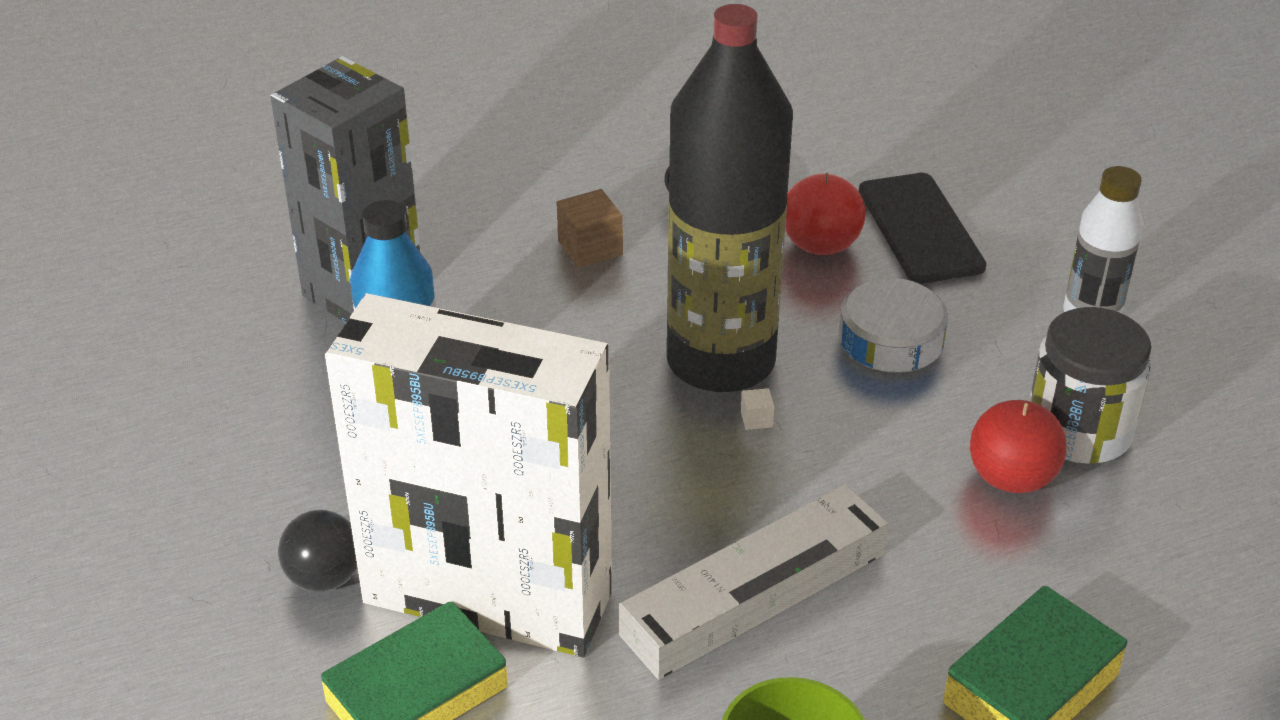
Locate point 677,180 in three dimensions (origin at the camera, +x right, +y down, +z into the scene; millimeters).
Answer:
(27, -130, 1289)

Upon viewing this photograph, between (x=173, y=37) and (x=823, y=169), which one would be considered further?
(x=173, y=37)

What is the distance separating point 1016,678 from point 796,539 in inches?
7.09

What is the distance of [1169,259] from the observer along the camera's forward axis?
1.523 metres

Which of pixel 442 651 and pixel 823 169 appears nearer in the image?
pixel 442 651

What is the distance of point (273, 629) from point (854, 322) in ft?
1.665

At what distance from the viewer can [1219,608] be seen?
123.1 cm

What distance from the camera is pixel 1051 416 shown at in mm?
1291

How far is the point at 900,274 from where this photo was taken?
1.507 meters

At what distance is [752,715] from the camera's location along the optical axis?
3.554 ft

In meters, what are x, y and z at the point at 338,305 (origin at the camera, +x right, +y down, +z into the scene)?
(-0.245, -0.044, 1.450)

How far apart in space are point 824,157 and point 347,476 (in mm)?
658

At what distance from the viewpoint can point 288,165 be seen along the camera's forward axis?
1388 mm

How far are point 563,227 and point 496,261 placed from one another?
64 millimetres

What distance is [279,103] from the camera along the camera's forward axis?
4.428 ft

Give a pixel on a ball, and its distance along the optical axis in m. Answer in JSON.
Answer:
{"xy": [318, 551], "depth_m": 1.204}

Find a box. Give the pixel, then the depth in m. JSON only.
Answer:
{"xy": [340, 170], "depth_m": 1.346}

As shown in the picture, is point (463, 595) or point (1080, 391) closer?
point (463, 595)

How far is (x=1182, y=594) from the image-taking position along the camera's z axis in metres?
1.241
